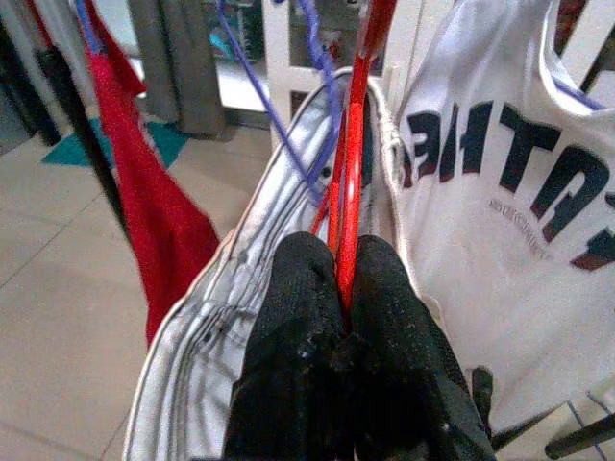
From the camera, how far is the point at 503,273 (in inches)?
17.12

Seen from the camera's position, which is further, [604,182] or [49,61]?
[49,61]

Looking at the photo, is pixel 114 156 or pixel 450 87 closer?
pixel 114 156

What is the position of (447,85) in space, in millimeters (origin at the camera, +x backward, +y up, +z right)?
(-416, 151, 152)

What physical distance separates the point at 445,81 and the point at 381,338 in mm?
414

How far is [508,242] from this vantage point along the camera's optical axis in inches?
16.36

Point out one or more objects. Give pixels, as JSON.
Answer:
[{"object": "red hanger", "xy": [350, 163]}]

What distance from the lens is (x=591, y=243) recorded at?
334 millimetres

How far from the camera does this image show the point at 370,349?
6.3 cm

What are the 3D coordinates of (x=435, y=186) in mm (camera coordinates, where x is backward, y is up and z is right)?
(-482, 50, 162)

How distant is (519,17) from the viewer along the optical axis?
33.1 cm

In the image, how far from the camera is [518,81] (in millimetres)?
346

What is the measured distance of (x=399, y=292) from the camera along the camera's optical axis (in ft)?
0.235

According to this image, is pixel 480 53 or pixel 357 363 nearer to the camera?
pixel 357 363

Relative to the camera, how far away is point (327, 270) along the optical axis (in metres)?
0.078

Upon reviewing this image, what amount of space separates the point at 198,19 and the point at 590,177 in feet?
4.109

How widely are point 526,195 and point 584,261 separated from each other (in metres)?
0.078
